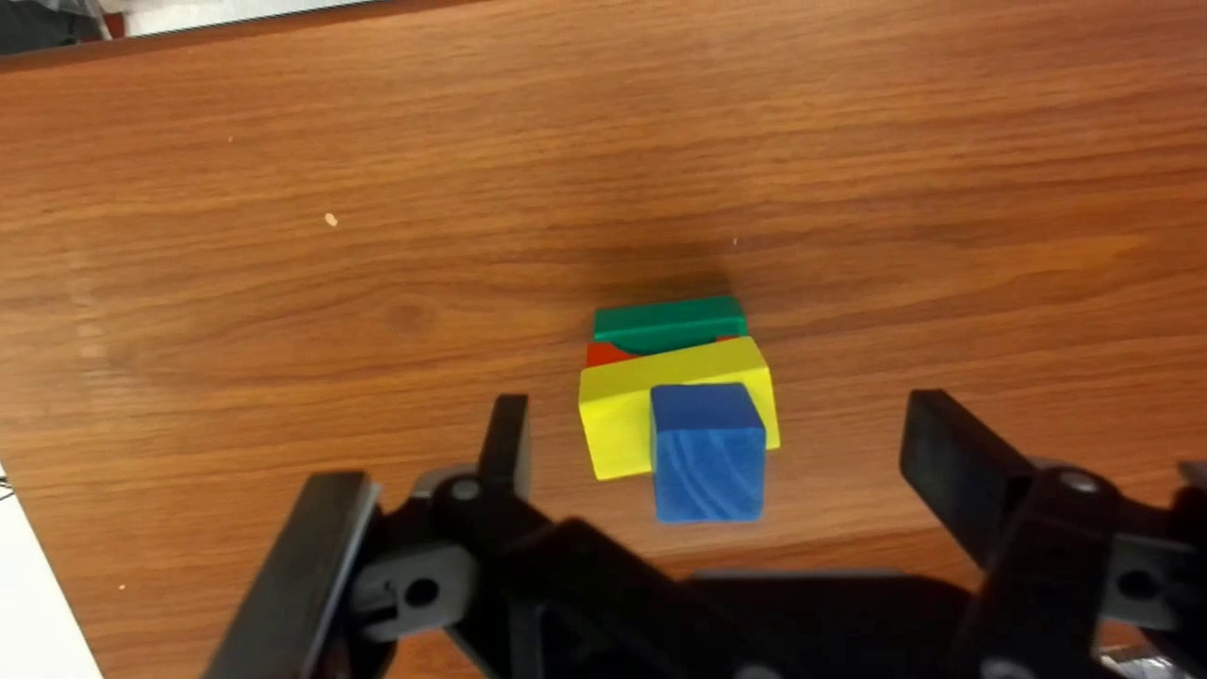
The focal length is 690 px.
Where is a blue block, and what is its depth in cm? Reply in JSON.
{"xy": [709, 462], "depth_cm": 17.7}
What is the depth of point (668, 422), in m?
0.18
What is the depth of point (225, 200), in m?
0.28
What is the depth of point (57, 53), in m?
0.27
